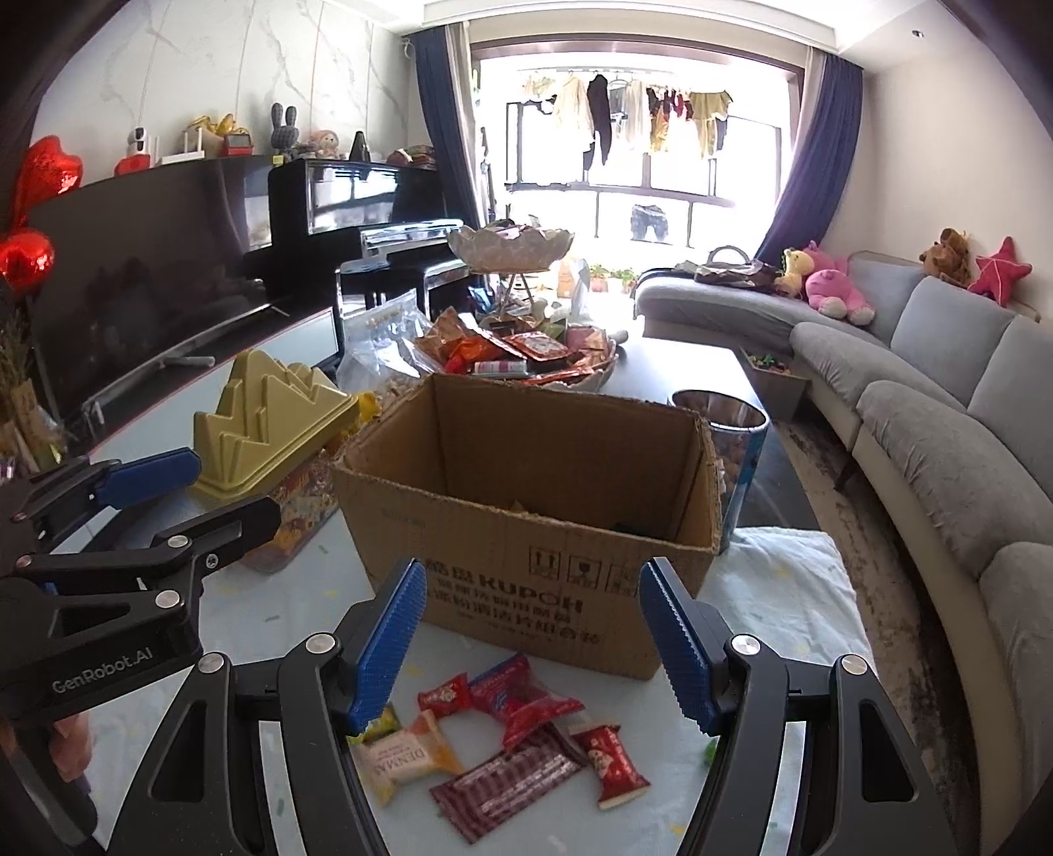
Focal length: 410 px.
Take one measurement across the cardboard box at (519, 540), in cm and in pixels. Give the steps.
Real size ≈ 20.0 cm
Opposite edges: (499, 645), (548, 390)
Size in pixels = √((548 − 499)² + (645 − 390)²) = 260 px
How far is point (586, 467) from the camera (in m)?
0.344
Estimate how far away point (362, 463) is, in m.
0.267
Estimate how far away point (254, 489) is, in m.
0.292
